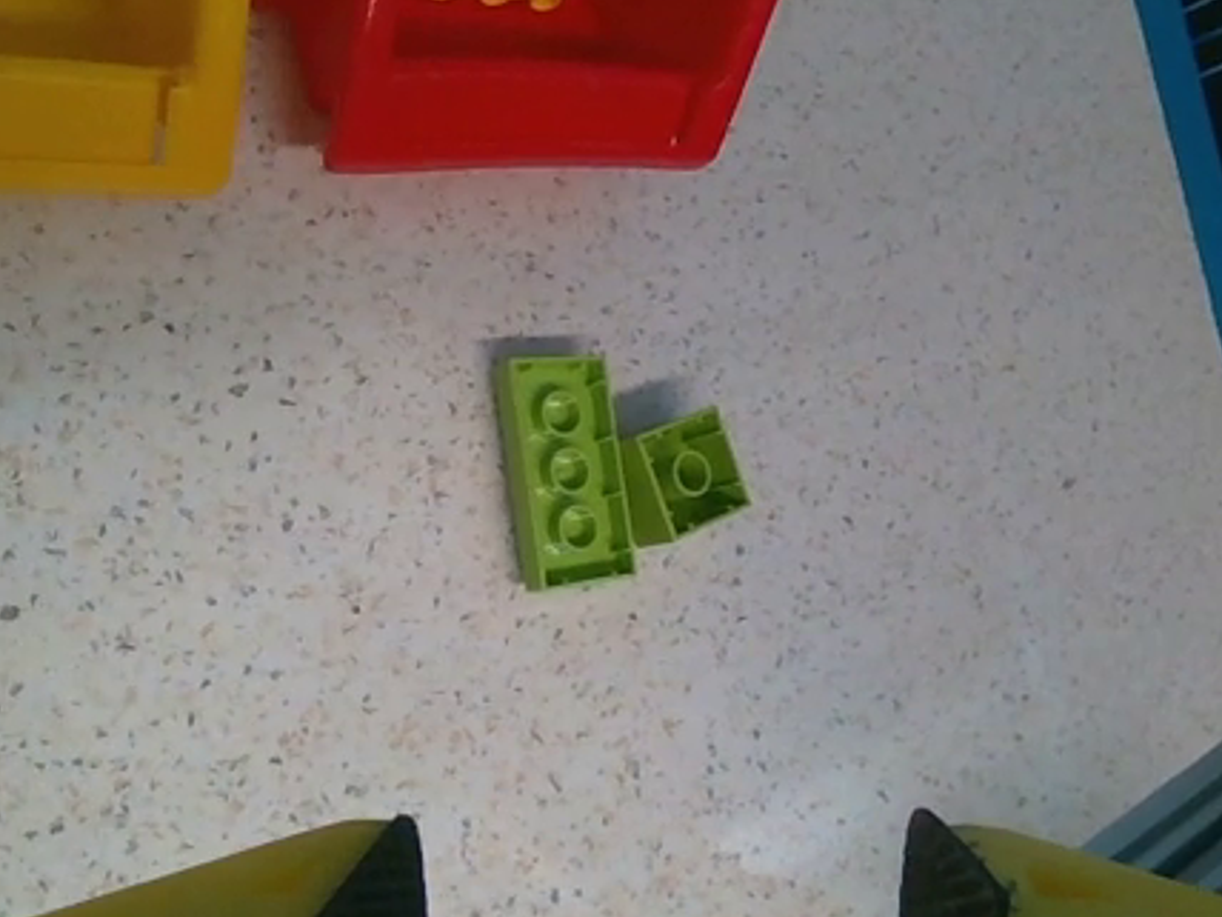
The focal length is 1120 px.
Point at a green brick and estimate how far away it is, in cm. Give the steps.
Position in the image: (566, 475)
Edges: (549, 359), (579, 580)
Apparent span = sqrt((579 - 549)^2 + (580 - 359)^2) = 223 px
Actual span ≈ 6.2 cm
Distance = focal length * actual span / apparent span = 1120 * 6.2 / 223 = 31.1 cm
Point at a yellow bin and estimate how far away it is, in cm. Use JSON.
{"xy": [18, 67], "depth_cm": 21.1}
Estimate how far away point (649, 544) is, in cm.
31.7
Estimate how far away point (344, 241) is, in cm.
29.2
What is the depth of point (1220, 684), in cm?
51.2
